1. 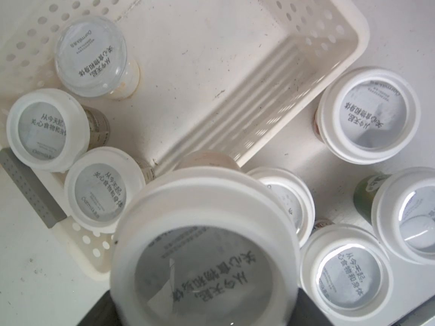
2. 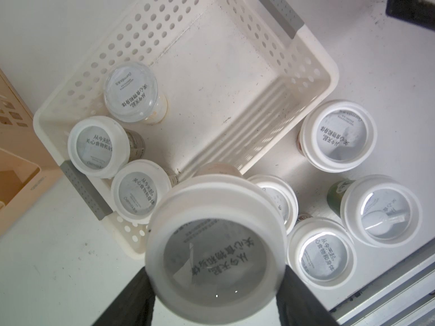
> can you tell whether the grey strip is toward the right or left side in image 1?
left
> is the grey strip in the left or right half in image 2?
left
